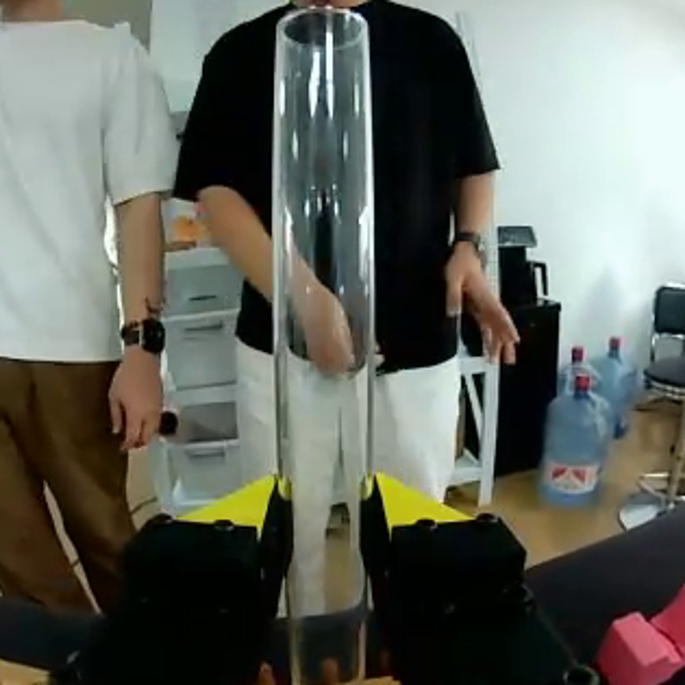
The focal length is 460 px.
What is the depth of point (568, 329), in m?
2.038
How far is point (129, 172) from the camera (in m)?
0.672
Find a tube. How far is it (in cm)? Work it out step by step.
Pixel: (320, 192)
Edge pixels: (277, 381), (370, 379)
Size in the image = √((370 − 277)² + (381 − 379)²) = 93 px
Physical size ≈ 2.0 cm
Distance from the camera = focal length × physical size ÷ size in the image = 460 × 2.0 ÷ 93 = 9.9 cm
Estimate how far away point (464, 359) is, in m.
1.467
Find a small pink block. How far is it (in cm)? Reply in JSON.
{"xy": [625, 655], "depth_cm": 16.0}
